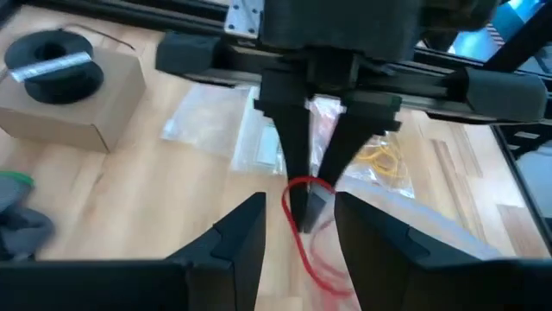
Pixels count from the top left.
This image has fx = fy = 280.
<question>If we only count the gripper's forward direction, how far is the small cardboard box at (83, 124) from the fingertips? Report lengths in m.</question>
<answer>For the fingertips to be even with the small cardboard box at (83, 124), the arm must advance 0.159 m.</answer>
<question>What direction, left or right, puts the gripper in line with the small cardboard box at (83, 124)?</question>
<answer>From the hand's current position, the small cardboard box at (83, 124) is to the left.</answer>
